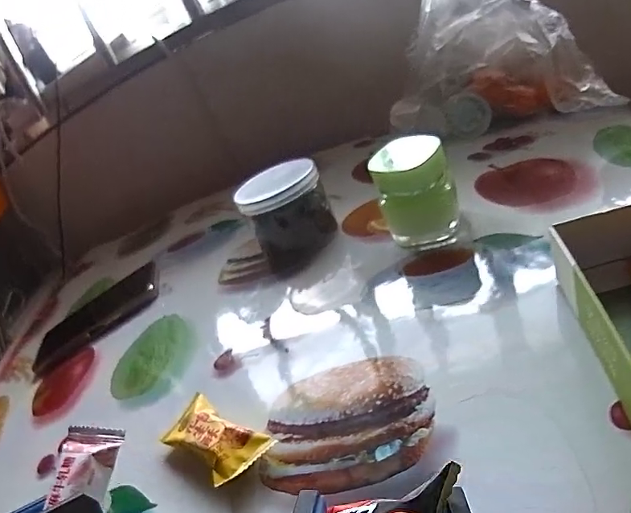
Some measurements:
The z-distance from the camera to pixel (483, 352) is 24 centimetres.
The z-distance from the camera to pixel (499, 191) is 37 centimetres.
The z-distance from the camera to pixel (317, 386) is 27 centimetres.
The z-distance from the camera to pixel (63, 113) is 65 centimetres.
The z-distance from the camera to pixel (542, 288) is 26 centimetres.
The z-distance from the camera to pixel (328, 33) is 57 centimetres.
